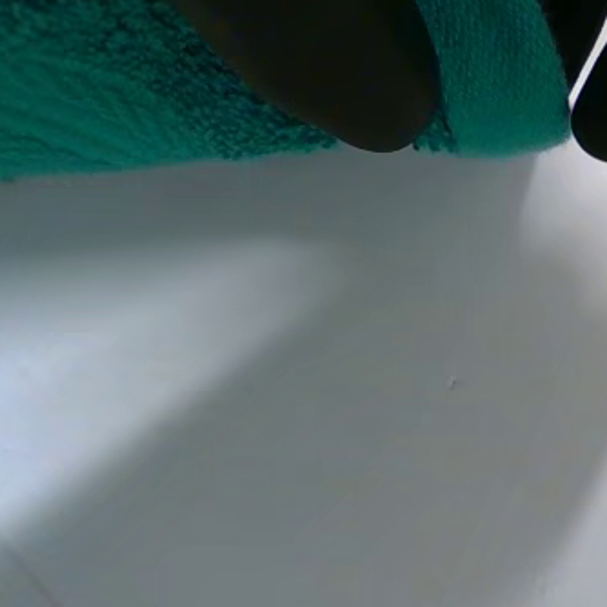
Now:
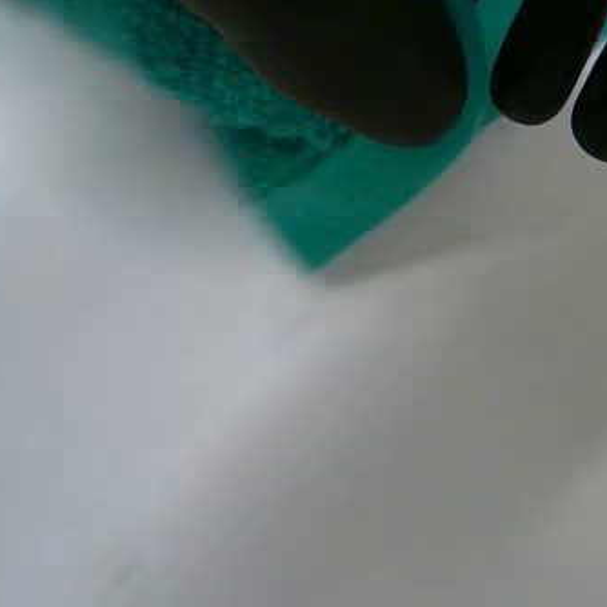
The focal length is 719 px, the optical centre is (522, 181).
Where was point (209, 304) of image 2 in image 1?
out of view
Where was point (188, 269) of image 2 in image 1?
out of view
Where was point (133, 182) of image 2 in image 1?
out of view
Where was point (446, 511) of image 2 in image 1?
out of view
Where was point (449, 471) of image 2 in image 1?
out of view
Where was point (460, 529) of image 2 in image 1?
out of view
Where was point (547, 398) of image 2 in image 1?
out of view
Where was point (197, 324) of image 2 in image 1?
out of view
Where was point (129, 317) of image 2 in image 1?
out of view
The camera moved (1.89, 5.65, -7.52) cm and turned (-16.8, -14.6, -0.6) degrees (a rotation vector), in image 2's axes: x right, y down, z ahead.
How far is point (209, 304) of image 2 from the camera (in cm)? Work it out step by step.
Match in image 1: out of view, so can't triangulate
Estimated depth: about 19.4 cm
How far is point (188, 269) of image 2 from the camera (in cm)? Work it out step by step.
Match in image 1: out of view, so can't triangulate
Estimated depth: about 19.5 cm
